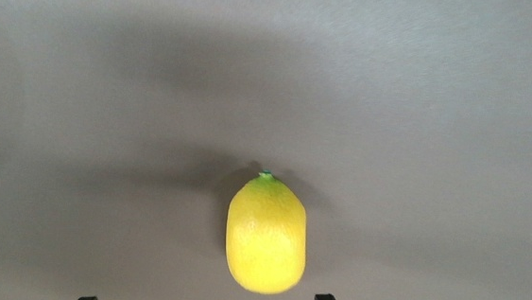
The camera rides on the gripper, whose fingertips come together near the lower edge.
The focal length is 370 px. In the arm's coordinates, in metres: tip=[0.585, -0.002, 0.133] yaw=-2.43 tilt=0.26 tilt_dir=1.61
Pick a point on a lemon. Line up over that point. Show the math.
Lemon: pixel (266, 214)
Going straight down, the gripper lands at: (235, 214)
Error right in the picture ~ 0.020 m
Error up in the picture ~ 0.004 m
Picture right, in the arm's axes = (cos(yaw), sin(yaw)) = (cos(-2.43), sin(-2.43)) = (-0.757, -0.653)
Picture up, in the arm's axes = (-sin(yaw), cos(yaw)) = (0.653, -0.757)
Move = error right * picture right + error up * picture up = 0.020 * (-0.757, -0.653) + 0.004 * (0.653, -0.757) = (-0.013, -0.016) m
Target = tip + move = (0.585, -0.002) + (-0.013, -0.016) = (0.572, -0.018) m
Length of the move = sqrt((-0.013)**2 + (-0.016)**2) = 0.021 m
Lined up before moving (within 0.02 m)? 0.021 >= 0.02, so no
